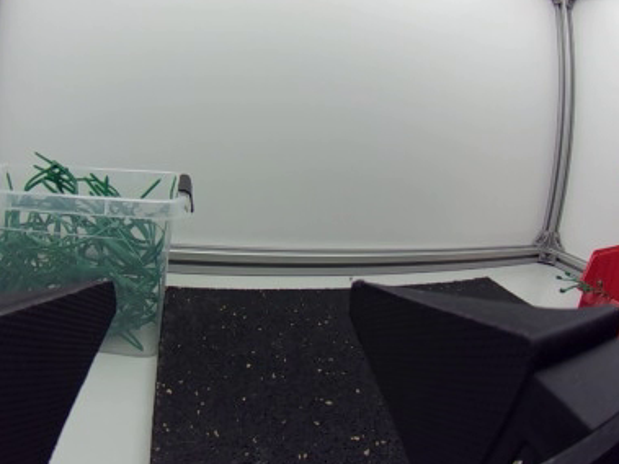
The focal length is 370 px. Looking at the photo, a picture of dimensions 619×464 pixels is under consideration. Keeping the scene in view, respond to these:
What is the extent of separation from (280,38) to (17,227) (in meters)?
0.497

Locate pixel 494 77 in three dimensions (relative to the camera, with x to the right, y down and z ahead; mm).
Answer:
(442, -330, 725)

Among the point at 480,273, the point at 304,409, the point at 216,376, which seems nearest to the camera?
the point at 304,409

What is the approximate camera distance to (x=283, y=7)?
0.546 metres

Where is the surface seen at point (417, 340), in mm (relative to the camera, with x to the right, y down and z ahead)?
(25, 25, 80)

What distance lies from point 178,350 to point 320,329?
6.95 inches

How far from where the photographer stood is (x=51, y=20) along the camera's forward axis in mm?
424

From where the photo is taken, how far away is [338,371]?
0.371 metres

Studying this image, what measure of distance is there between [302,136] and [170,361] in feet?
1.418

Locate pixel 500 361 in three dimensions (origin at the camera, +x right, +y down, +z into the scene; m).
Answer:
(0.034, 0.022, 0.055)

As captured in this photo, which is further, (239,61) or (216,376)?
(239,61)

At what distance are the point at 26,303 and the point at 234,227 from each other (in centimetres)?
58.5

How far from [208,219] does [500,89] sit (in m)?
0.709

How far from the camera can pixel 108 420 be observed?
249 mm

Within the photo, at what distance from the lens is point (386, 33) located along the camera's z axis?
617 mm

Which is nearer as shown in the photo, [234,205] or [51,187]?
[51,187]

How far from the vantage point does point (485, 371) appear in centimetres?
5.8

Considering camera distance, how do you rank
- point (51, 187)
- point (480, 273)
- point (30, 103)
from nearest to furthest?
point (51, 187) → point (30, 103) → point (480, 273)

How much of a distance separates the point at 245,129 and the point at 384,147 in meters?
0.265

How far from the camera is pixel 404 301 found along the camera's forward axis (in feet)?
0.280

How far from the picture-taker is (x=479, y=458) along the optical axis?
55 millimetres

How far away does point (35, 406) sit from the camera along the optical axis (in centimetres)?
5.6

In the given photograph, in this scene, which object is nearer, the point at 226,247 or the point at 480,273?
the point at 226,247
